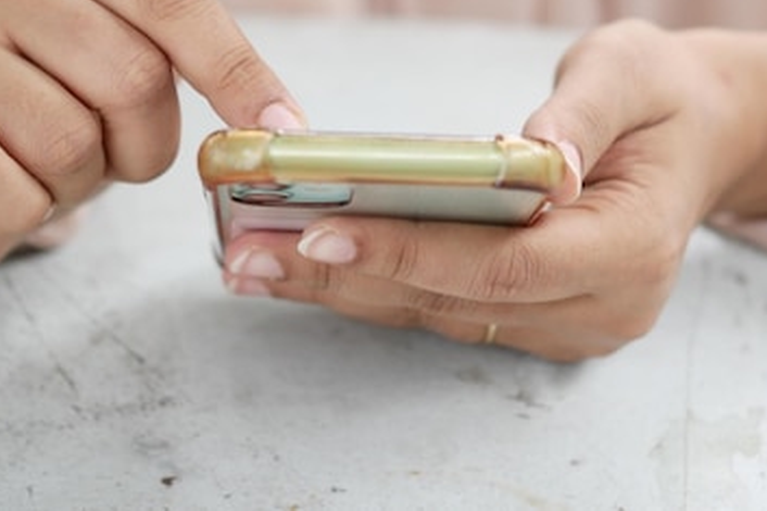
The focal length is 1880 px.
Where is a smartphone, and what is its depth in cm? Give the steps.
Location: (370, 177)
Endpoints: (200, 177), (561, 177)
Span in the image = 561 - 200 = 361 px
Physical span ≈ 7.8 cm
Depth = focal length * physical span / span in the image = 1880 * 7.8 / 361 = 40.6 cm
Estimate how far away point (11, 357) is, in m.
0.500
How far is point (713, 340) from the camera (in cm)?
51.2
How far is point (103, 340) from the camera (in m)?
0.507
